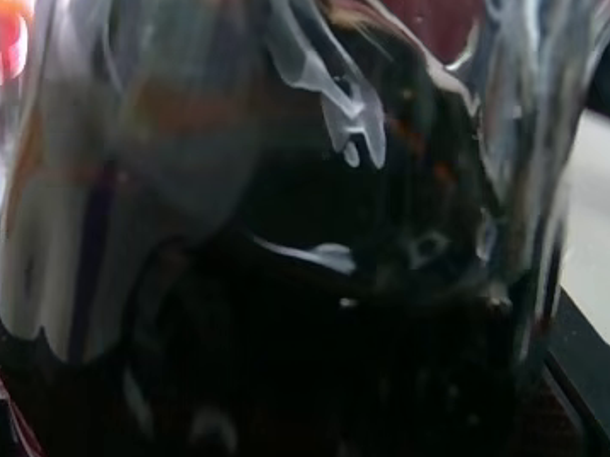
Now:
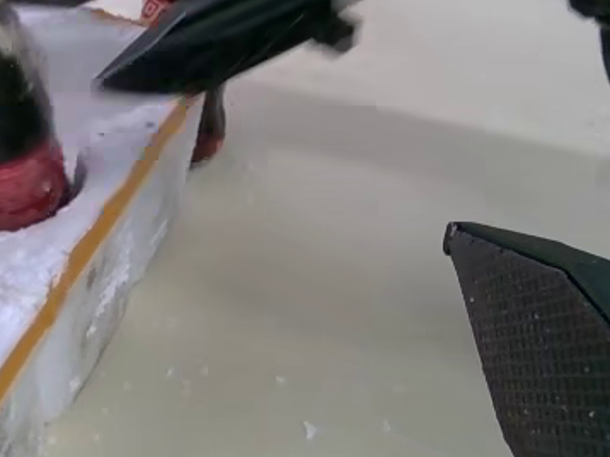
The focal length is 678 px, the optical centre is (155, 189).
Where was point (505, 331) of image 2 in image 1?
on the gripper
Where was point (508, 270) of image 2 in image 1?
on the gripper
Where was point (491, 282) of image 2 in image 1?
on the gripper
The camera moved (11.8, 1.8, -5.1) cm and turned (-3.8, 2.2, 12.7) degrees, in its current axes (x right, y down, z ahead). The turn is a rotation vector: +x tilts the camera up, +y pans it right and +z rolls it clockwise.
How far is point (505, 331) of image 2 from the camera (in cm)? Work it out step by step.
In image 1: it moves with the camera, so can't triangulate
Depth ≈ 8.6 cm
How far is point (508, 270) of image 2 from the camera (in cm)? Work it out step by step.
In image 1: it moves with the camera, so can't triangulate
Depth ≈ 8.6 cm
